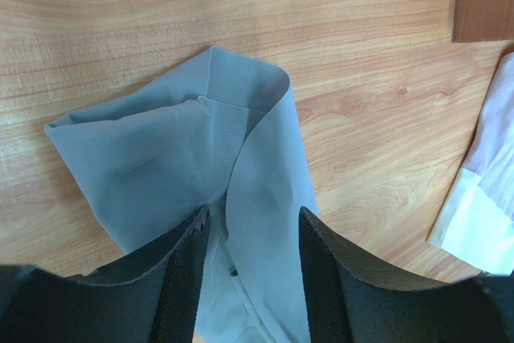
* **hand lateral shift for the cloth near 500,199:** Right: 281 millimeters.
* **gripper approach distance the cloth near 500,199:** 124 millimeters.
